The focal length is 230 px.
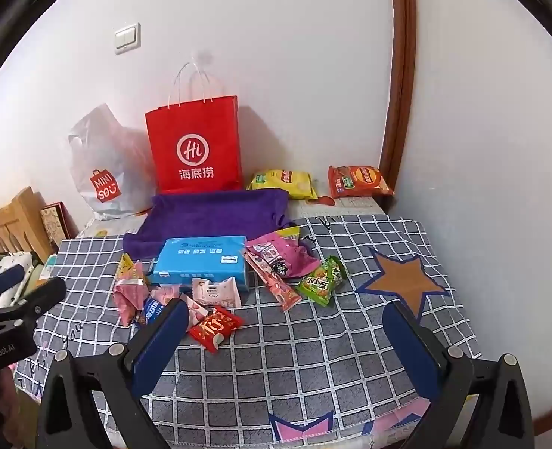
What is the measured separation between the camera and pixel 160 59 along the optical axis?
17.44 inches

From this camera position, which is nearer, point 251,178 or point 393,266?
point 393,266

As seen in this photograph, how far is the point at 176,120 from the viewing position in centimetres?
47.3

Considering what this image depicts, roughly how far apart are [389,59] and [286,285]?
68.4 centimetres

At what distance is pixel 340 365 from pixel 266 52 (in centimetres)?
68.6

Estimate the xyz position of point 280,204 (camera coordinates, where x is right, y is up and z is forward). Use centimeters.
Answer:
(1.0, 4.5, 52.8)

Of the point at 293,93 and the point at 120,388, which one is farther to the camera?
the point at 293,93

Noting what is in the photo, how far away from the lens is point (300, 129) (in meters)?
0.626

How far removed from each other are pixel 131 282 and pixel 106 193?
1.152 feet

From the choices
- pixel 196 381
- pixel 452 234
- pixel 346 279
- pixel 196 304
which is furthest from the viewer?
pixel 452 234

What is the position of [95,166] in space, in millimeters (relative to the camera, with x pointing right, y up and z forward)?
(-472, 158, 450)

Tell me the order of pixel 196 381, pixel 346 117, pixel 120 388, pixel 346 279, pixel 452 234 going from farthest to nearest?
pixel 346 117 → pixel 452 234 → pixel 346 279 → pixel 196 381 → pixel 120 388

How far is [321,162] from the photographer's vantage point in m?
0.693

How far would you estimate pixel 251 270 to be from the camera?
408 mm

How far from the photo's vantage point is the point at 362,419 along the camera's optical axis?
0.193 metres

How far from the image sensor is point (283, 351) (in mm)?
279

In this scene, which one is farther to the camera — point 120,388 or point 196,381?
point 196,381

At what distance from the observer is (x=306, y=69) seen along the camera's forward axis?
51.8 centimetres

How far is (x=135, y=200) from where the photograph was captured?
554 millimetres

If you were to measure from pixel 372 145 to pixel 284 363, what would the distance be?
0.669 m

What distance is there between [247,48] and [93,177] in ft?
1.753

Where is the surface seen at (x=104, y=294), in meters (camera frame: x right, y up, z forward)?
(-0.337, -0.130, 0.343)

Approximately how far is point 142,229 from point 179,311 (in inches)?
17.69
